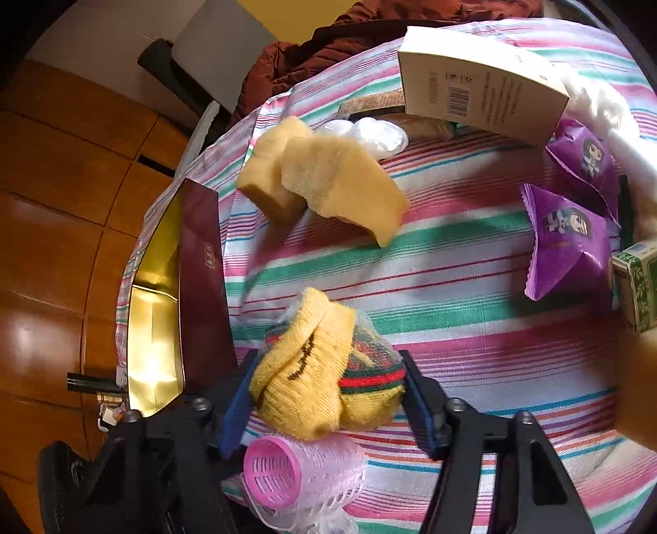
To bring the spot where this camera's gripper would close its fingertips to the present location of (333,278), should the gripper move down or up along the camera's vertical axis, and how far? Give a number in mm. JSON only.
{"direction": "up", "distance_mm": 42}

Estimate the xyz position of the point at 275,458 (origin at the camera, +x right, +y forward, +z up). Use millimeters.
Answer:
(-22, 89, -73)

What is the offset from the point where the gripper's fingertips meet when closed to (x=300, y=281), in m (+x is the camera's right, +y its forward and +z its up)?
(-0.020, 0.051, 0.041)

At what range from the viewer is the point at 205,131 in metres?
0.717

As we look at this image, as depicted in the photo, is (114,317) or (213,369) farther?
(114,317)

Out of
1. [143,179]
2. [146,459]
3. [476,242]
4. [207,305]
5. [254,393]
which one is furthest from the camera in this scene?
[143,179]

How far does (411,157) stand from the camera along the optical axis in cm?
15.3

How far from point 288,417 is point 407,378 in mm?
49

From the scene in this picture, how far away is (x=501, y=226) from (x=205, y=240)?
10.49 inches

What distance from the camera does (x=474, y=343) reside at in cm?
10.7

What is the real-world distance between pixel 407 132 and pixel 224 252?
211 millimetres

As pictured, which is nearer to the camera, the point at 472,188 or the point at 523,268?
the point at 523,268

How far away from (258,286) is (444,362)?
15.3 centimetres

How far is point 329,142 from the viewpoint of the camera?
113 mm

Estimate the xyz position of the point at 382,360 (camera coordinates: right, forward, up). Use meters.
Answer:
(0.021, 0.092, -0.028)

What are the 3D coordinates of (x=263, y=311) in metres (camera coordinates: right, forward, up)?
(-0.050, 0.195, -0.018)

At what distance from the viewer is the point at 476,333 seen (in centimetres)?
10.8

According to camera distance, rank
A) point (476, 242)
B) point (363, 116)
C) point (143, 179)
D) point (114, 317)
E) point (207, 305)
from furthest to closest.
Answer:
point (143, 179)
point (114, 317)
point (207, 305)
point (363, 116)
point (476, 242)

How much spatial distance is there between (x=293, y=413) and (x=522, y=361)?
106mm

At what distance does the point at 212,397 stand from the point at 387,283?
10.8cm

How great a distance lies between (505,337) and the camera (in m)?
0.099

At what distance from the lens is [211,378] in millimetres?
174

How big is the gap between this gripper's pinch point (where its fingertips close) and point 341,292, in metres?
0.045

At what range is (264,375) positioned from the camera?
0.089 m

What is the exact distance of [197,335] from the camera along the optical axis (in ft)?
0.602

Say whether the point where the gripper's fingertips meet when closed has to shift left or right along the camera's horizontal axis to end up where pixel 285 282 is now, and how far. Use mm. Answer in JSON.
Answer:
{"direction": "left", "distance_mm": 33}

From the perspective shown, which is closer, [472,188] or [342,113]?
[472,188]
